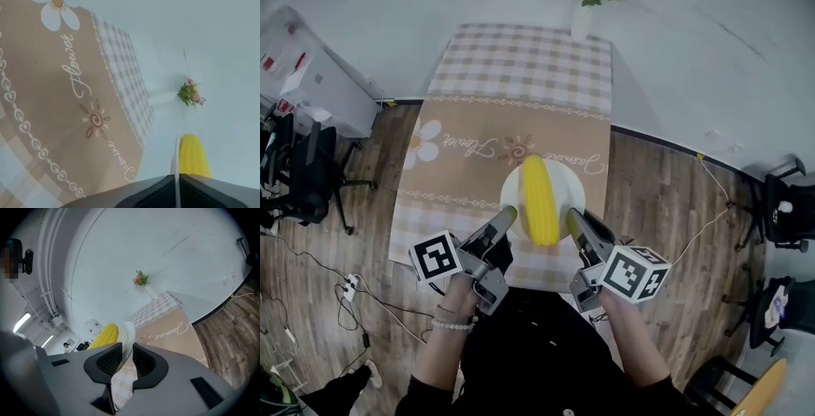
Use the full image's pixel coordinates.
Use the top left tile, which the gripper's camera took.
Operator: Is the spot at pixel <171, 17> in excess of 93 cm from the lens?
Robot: No
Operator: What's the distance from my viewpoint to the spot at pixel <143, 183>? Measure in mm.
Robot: 81 mm
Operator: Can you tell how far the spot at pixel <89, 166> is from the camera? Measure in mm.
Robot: 257 mm
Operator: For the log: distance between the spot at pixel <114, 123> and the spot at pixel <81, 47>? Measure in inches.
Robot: 9.8 in
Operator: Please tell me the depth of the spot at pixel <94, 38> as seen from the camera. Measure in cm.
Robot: 40.4 cm
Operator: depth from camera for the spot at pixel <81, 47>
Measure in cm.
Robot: 34.2 cm
